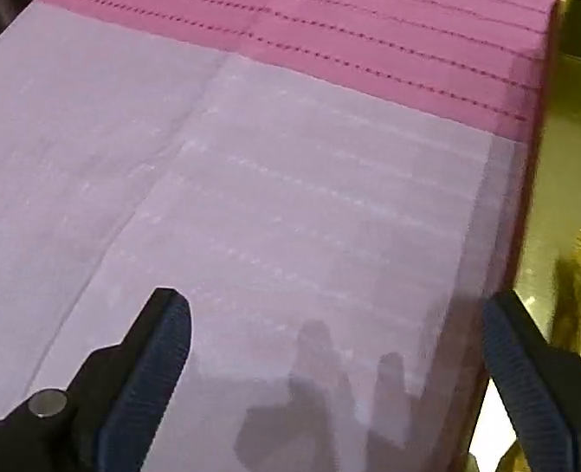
What distance separates the surface at (435, 327) from the camera? I need it in cm. Digits only. 19.8
How far away from the viewer does the surface at (294, 391) sit? I need it in cm. Digits only. 19.4
I want to know how far the surface at (435, 327) is from the surface at (526, 48). I need it in cm. Digits only. 15.7
Which has the larger depth value, the surface at (354, 261) or the surface at (327, 101)? surface at (327, 101)
Range to the surface at (356, 362)? I need it in cm. Digits only. 19.6
how far away is the surface at (327, 101) from the surface at (294, 391)
I need it in cm. Digits only. 13.3
